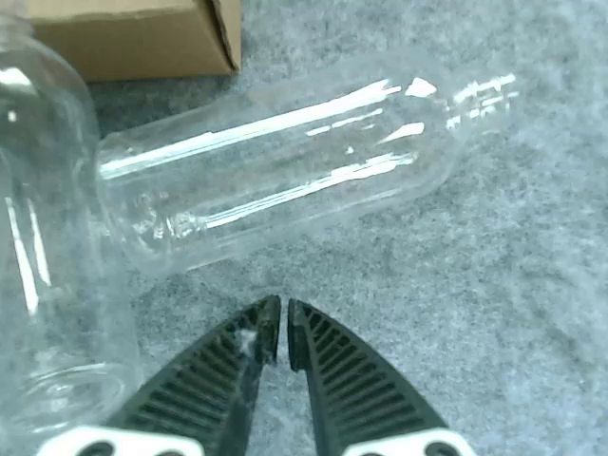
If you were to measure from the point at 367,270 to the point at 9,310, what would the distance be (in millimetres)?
117

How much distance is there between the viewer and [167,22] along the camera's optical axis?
112mm

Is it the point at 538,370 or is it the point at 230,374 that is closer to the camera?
the point at 230,374

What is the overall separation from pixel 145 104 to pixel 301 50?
2.23 inches

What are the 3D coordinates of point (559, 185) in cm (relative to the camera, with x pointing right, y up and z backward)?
(7.8, 1.4, -13.7)

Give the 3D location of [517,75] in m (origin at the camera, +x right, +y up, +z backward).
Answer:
(0.067, 0.051, -0.143)

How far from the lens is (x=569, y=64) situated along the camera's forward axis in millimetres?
142

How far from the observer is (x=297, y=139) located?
0.470 ft

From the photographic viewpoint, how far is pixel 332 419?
0.081 m

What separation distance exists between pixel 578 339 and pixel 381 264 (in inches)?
2.48

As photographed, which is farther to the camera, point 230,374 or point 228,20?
point 228,20

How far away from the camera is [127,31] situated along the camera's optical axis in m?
0.115

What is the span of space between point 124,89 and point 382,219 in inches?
3.89

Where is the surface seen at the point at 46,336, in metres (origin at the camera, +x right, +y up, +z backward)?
(-0.086, -0.035, -0.138)

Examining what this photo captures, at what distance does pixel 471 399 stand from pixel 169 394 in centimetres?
9.0

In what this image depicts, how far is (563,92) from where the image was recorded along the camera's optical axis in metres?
0.141

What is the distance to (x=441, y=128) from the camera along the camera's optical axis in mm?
142

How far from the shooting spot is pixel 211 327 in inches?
5.41

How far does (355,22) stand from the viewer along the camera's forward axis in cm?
14.8

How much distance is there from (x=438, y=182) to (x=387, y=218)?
2.0cm
